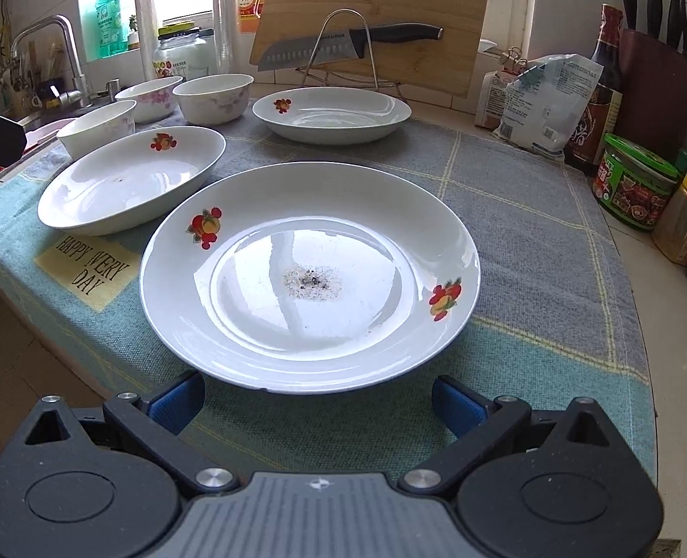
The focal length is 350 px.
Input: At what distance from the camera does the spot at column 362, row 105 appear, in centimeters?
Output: 41.8 cm
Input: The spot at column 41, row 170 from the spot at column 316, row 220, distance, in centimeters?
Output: 43.2 cm
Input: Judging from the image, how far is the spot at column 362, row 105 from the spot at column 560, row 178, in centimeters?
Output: 26.2 cm
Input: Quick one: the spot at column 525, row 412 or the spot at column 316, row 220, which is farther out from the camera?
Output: The spot at column 316, row 220
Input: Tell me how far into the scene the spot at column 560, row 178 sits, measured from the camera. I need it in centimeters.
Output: 34.7 cm
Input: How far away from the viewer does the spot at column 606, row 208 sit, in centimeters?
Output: 31.0 cm
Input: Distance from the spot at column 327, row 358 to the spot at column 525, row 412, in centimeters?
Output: 9.6 cm
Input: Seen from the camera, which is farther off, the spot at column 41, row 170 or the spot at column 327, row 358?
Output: The spot at column 41, row 170
